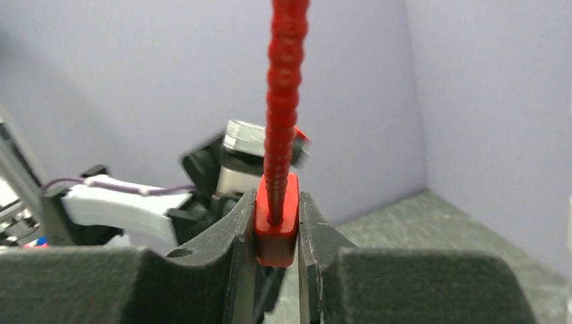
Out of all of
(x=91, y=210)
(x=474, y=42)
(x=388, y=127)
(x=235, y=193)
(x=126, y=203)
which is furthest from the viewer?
(x=388, y=127)

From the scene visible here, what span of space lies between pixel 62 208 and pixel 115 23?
0.46 metres

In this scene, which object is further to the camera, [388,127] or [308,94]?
[388,127]

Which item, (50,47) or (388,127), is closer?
(50,47)

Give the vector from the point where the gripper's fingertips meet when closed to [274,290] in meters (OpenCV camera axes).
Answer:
(-0.009, 0.091, 0.097)

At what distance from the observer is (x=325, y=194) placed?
88.1cm

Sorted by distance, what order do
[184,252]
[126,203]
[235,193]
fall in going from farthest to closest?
[126,203] > [235,193] > [184,252]

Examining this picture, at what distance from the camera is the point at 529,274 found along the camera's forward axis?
0.58m

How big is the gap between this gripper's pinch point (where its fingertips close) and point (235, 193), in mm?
99

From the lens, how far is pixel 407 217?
0.84 metres

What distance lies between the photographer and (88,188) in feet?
1.33

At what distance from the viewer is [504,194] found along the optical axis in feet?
2.13

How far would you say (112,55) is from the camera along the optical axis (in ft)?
2.21

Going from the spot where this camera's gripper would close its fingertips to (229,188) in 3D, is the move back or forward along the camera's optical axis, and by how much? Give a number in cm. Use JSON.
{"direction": "forward", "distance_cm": 9.0}

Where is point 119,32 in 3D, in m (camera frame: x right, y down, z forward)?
(-0.393, -0.293, 0.662)

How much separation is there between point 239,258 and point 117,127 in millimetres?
778

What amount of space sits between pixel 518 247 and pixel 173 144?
2.813 ft

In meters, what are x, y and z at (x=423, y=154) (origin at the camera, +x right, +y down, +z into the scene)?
(0.415, -0.020, 0.912)

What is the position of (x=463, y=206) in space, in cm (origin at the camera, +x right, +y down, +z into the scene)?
(47.2, 12.5, 79.6)

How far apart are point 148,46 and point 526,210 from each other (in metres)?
0.91

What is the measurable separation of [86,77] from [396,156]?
0.85 meters

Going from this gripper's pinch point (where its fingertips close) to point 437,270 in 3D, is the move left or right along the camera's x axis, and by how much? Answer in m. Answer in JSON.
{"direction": "right", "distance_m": 0.022}

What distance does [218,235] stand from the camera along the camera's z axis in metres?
0.09

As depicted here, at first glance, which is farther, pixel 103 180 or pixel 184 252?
pixel 103 180

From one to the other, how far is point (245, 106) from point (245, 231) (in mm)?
706

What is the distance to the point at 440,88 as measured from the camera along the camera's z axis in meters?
0.74

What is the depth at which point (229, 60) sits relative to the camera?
2.381 feet
